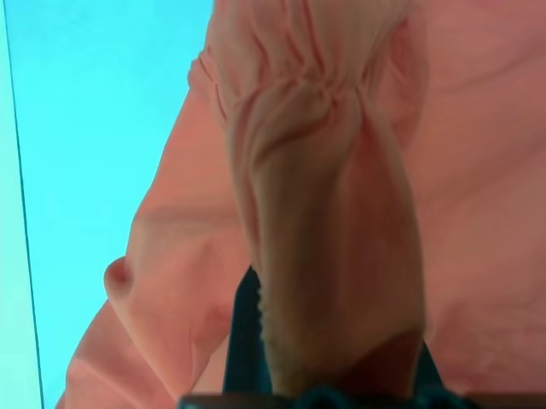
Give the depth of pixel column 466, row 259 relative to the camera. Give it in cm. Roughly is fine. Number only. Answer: 13
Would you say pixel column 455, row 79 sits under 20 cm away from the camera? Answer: Yes.
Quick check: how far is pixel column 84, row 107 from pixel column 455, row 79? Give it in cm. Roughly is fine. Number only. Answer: 24
